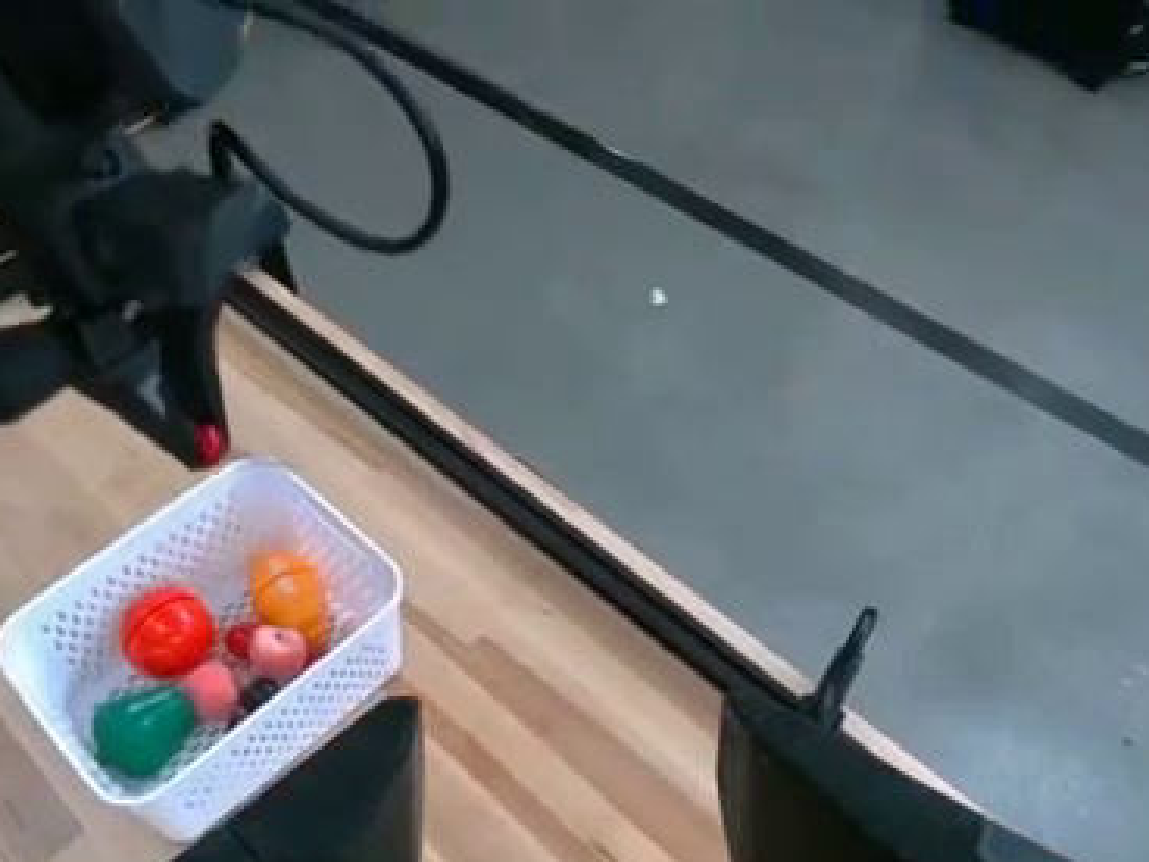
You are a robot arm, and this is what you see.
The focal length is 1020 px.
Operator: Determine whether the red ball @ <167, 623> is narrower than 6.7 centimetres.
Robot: yes
